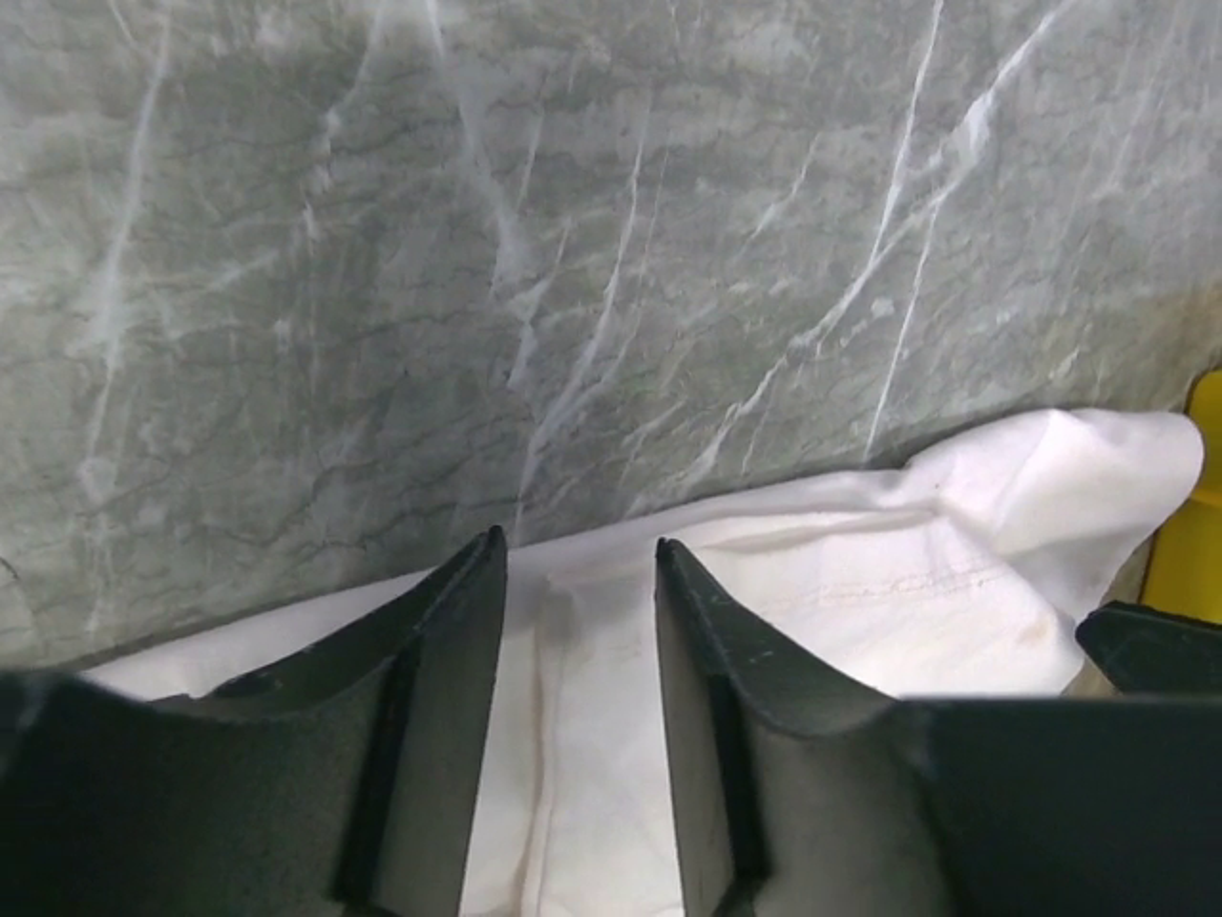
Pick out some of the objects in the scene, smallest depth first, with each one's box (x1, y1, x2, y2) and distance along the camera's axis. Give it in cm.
white cloth: [92, 411, 1203, 917], 21.3 cm
yellow plastic object: [1142, 371, 1222, 623], 33.7 cm

